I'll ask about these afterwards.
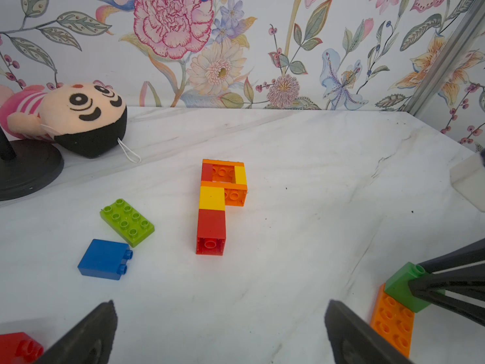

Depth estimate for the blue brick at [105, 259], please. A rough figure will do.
220 millimeters
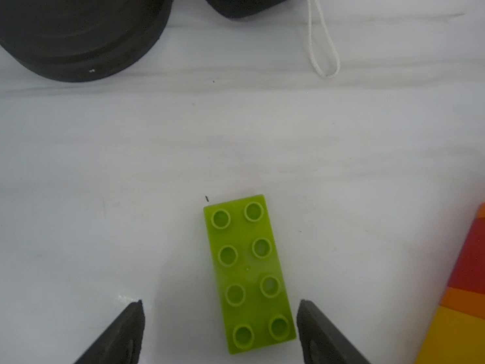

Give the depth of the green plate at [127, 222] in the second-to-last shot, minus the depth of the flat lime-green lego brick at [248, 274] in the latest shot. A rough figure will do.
155 millimeters
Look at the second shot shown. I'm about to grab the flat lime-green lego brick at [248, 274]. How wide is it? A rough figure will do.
31 millimeters
